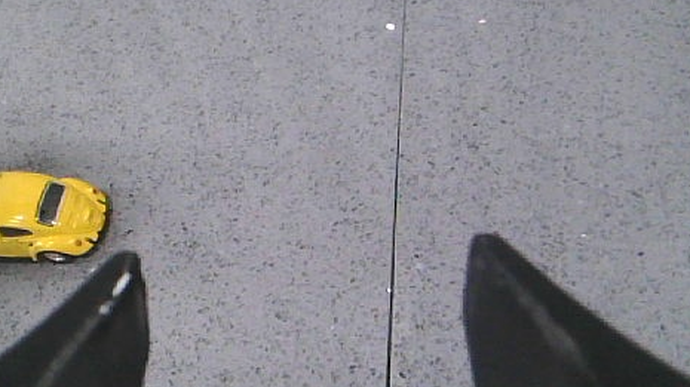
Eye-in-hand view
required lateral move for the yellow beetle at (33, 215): left
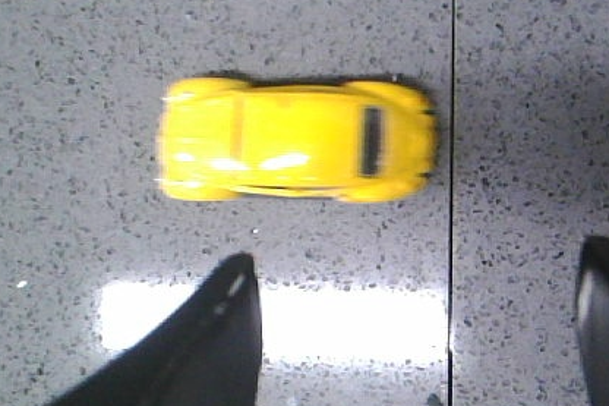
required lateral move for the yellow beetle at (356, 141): left
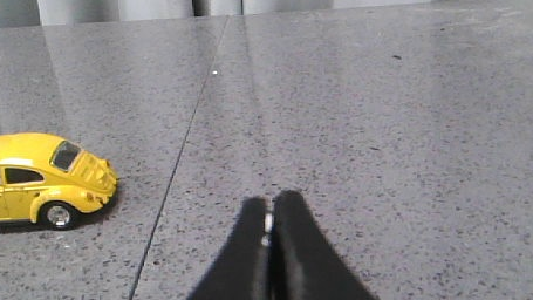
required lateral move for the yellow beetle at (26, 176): left
